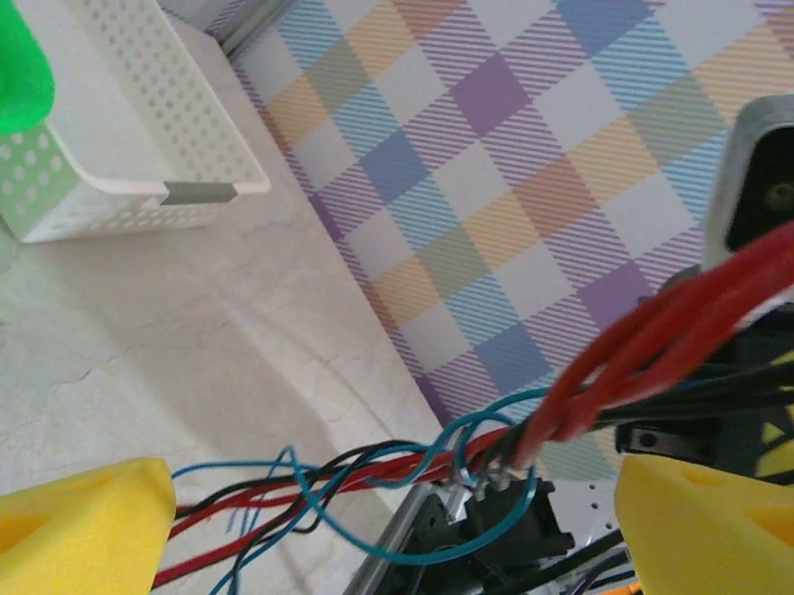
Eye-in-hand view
[request] Ignoring left-right and up-down, how far ahead of the fingers along the approach axis is the green basket seen at (26, 74), in m? Format: JSON
[reply] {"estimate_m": 0.23}
[request] Which horizontal and vertical shift centers the end effector on the green basket seen at (26, 74), in m? Format: JSON Positive means right and up.
[reply] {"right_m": -0.20, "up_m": 0.07}
